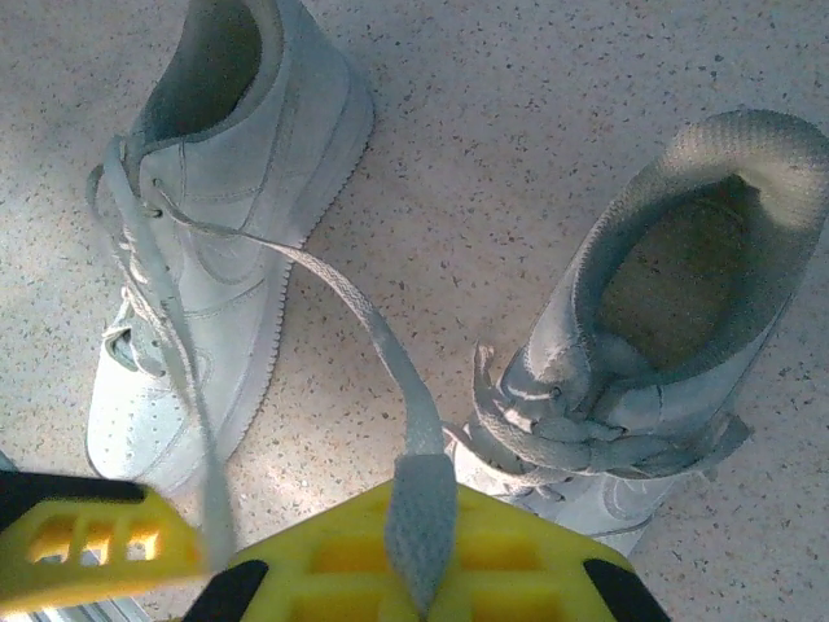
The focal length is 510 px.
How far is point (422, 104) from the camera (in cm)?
30.8
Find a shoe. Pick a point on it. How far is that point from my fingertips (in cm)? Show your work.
Where the fingertips would meet: at (423, 504), depth ≈ 9.3 cm
Shoe: at (612, 407), depth ≈ 15.9 cm
Forward = object depth - fingertip depth = 15.9 - 9.3 = 6.6 cm
Right of the fingertips ≈ 6.0 cm
Down from the fingertips ≈ -0.6 cm
Total distance = √(forward² + right² + down²) = √(6.6² + 6.0² + (-0.6)²) = 8.9 cm
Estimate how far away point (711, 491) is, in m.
0.238
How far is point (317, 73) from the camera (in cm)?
24.5
